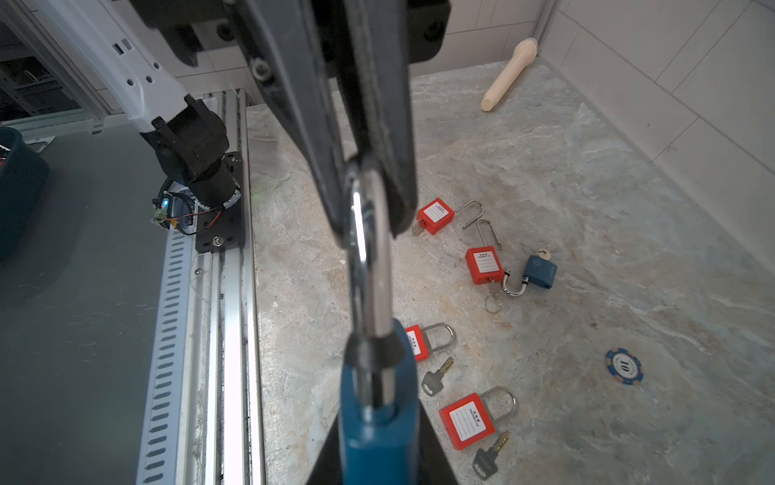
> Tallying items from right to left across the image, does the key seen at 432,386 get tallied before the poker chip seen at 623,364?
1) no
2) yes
1)
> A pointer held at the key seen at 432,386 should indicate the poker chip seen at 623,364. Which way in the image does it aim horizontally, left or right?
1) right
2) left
1)
